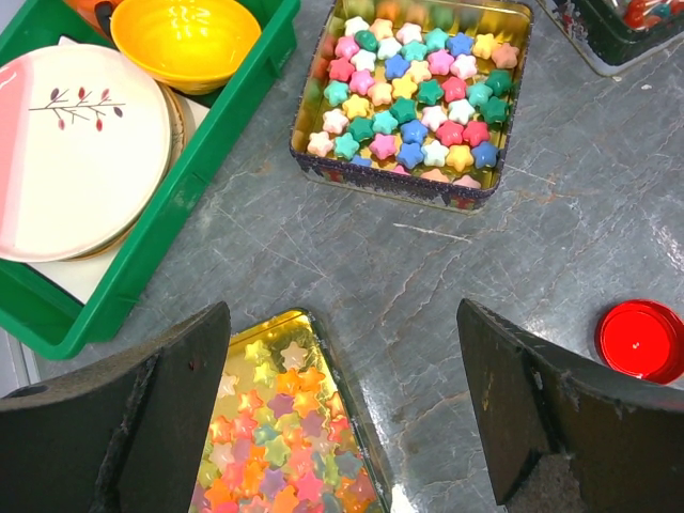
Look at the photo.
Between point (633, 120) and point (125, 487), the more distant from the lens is point (633, 120).
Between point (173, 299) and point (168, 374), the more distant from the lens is point (173, 299).
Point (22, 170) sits 37.2 centimeters from the camera.
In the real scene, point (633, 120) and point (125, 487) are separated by 43.9 centimeters, point to point.
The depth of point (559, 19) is 38.3 centimeters.
